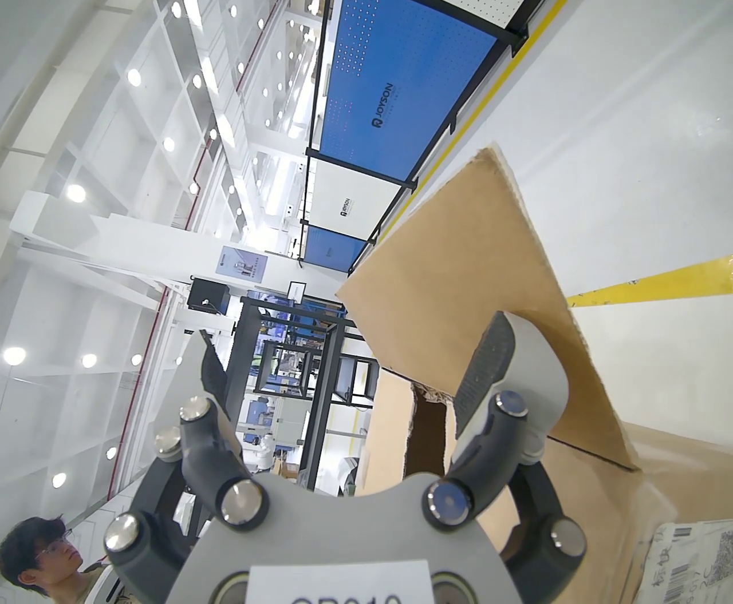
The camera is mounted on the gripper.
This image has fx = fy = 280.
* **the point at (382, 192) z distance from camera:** 285 centimeters
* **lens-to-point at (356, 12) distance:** 151 centimeters
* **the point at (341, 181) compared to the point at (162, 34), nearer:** The point at (341, 181)
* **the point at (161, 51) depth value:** 412 centimeters
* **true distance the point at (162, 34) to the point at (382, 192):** 477 centimeters
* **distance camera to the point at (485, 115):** 175 centimeters
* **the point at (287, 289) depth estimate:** 401 centimeters
